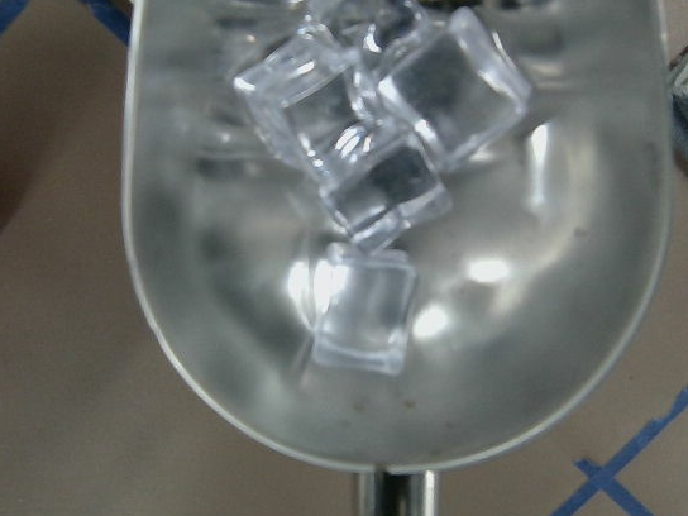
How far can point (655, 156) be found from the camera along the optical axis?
0.154 meters

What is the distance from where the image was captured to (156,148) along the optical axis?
0.462 feet

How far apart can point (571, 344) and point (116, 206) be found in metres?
0.234

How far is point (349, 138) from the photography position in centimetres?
14.1

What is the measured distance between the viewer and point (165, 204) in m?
0.138

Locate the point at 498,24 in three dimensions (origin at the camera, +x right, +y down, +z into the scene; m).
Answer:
(0.040, -0.061, 0.152)

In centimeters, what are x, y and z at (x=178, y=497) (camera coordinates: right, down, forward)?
(-9.0, 13.1, 32.0)

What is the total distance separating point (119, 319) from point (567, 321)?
239mm

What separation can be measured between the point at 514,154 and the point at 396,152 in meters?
0.029

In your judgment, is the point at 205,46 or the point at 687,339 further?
the point at 687,339

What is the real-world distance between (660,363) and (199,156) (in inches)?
11.69

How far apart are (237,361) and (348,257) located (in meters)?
0.033

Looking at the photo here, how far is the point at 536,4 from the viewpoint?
0.151 m

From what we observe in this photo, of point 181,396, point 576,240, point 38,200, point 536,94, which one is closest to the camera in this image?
point 576,240

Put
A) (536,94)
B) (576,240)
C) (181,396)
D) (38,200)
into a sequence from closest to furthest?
(576,240) < (536,94) < (38,200) < (181,396)

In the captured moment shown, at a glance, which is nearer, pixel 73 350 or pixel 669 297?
pixel 73 350

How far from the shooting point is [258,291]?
0.132 metres

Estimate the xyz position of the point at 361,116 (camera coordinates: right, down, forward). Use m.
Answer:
(0.004, -0.035, 0.143)

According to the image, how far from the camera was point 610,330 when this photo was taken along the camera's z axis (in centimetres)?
12.0

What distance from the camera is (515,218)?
0.447 feet

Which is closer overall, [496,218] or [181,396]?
[496,218]

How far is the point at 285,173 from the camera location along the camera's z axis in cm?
13.9

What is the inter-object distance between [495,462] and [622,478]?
3.08 inches
